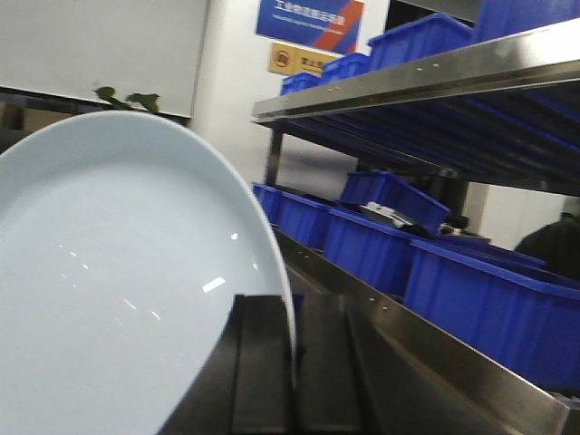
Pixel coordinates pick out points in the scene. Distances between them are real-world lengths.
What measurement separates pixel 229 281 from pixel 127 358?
1.94 inches

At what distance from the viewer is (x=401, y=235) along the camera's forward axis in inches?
47.05

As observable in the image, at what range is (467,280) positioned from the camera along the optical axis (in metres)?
0.895

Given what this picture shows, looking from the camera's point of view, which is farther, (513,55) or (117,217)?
(513,55)

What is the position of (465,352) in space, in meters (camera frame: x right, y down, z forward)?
(0.302, 0.259, 0.775)

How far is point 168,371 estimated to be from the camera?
0.169 metres

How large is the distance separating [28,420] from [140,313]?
0.180 ft

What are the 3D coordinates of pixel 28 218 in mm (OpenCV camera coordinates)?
(-110, 7, 191)

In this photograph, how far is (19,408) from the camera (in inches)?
6.62

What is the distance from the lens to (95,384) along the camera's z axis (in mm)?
171

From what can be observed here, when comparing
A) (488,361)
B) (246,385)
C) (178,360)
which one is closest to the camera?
(246,385)

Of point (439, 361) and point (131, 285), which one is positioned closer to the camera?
point (131, 285)

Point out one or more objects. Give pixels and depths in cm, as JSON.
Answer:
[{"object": "plain white round glossy plate", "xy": [119, 273], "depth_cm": 17.9}]

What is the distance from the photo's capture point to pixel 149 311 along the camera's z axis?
0.173 metres

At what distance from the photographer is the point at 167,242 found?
7.01 inches

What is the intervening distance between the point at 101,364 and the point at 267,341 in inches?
4.30

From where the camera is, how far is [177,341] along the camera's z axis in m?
0.170

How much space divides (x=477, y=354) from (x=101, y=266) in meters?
0.728
